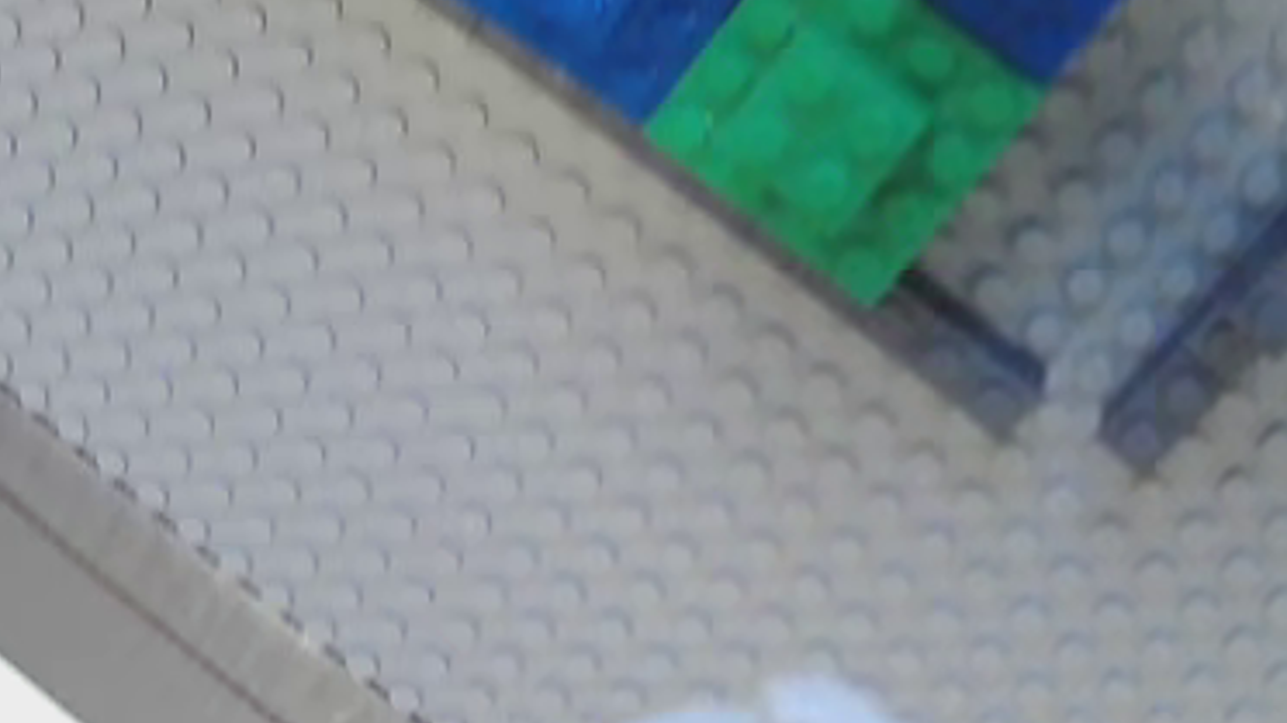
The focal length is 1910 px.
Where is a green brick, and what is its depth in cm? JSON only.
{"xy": [842, 108], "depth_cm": 19.2}
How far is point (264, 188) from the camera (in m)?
0.250
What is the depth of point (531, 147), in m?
0.236
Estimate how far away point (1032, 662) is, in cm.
23.9
